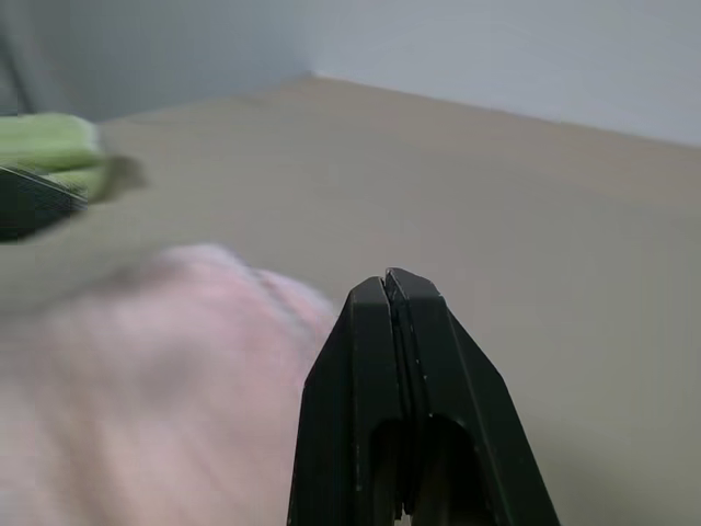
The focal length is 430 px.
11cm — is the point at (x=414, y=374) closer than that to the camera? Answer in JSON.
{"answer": true}
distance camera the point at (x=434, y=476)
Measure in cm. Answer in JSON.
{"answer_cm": 6}
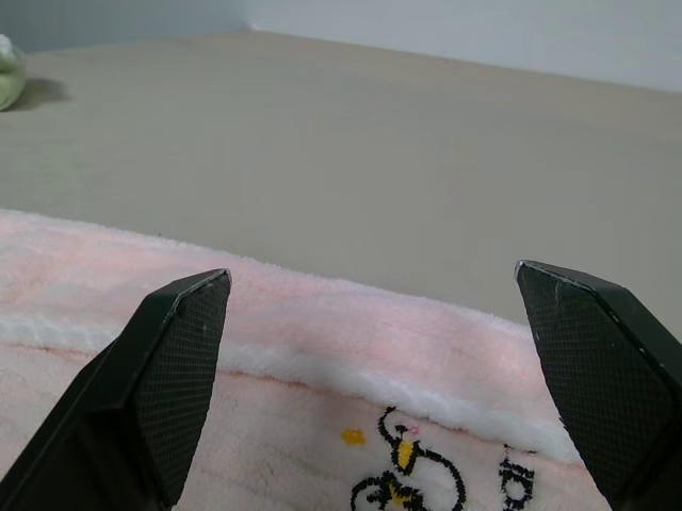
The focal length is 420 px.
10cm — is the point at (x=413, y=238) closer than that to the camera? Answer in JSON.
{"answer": false}
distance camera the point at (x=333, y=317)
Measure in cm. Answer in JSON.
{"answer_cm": 15}
